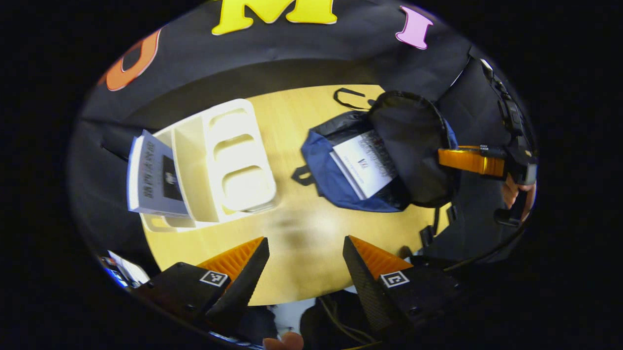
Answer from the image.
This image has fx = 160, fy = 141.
1. Okay, how far behind the surface at (286, 243) does the surface at (191, 105) sit? Round it. Don't use digits.
Five centimetres
2. I want to know how far the dark-blue fabric schoolbag @ (336, 179) is from the camera. Round it. Don't use digits.
Thirty-nine centimetres
3. The pale wooden table @ (301, 228) vs the surface at (296, 92), which is nearer the lens?
The pale wooden table @ (301, 228)
4. Find the depth of the surface at (328, 283). Round it. Don't use digits.
Thirty-one centimetres
5. Report the depth value at the surface at (311, 86). Round it. Don't use digits.
Fifty-two centimetres
